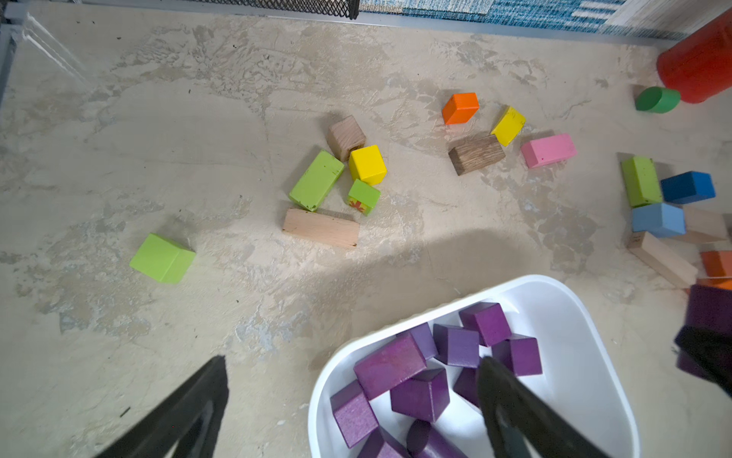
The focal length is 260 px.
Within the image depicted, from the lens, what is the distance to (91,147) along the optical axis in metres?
0.256

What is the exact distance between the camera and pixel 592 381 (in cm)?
22.3

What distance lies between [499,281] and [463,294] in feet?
0.151

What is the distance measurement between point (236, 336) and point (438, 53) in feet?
1.294

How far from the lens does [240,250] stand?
0.253 metres

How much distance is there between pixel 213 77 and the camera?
0.954 feet

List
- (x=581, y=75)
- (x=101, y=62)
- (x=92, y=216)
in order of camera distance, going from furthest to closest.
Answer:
1. (x=581, y=75)
2. (x=101, y=62)
3. (x=92, y=216)

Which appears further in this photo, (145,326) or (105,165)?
(105,165)

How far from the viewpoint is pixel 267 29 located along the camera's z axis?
315 mm

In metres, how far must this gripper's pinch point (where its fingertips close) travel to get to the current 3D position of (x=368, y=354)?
0.169

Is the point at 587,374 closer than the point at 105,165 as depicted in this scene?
Yes

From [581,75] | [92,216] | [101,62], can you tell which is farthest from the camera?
[581,75]

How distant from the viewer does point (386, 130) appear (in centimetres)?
30.4

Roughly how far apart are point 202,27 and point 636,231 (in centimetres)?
57.8

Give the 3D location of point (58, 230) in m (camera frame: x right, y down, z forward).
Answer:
(-0.272, 0.007, 0.236)

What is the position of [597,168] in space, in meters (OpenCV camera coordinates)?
(0.320, -0.066, 0.334)

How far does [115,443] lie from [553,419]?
0.352 feet

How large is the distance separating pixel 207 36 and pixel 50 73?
161 mm

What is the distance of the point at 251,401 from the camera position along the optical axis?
0.226 m

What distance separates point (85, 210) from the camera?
243mm

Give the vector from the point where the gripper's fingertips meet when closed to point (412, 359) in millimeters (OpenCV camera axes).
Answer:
(51, 62, 128)

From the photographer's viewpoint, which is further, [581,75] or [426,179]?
[581,75]

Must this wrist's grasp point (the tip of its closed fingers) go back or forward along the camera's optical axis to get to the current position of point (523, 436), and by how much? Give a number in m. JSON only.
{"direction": "back", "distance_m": 0.024}

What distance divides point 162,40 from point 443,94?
13.33 inches

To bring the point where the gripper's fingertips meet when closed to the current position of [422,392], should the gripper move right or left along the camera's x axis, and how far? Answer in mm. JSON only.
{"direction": "right", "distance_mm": 60}

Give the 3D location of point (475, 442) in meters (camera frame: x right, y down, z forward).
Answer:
(0.117, 0.197, 0.244)

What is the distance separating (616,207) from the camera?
1.066 ft
